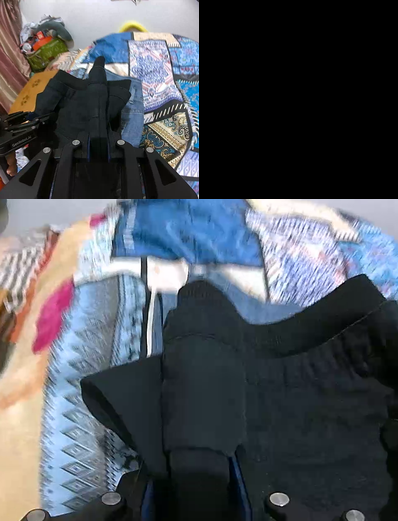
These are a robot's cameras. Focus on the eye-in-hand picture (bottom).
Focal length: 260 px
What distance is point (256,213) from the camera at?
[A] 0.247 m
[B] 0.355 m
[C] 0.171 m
[B] 0.355 m
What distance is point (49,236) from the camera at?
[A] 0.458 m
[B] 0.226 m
[A] 0.458 m
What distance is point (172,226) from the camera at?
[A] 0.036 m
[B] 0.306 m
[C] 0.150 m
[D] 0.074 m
[B] 0.306 m
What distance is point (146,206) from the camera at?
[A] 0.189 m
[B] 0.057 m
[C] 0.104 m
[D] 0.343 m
[D] 0.343 m
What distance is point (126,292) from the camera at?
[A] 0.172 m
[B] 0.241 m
[B] 0.241 m
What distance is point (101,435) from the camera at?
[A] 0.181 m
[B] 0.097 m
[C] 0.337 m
[A] 0.181 m
